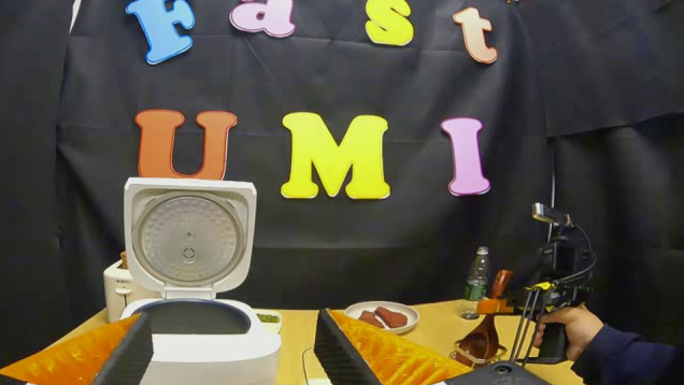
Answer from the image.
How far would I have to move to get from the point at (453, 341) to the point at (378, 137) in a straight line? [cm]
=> 74.8
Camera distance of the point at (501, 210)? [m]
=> 1.231
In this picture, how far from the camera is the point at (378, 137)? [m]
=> 1.134
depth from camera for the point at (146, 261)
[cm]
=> 52.6
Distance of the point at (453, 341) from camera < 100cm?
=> yes
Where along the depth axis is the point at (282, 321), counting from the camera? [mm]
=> 854
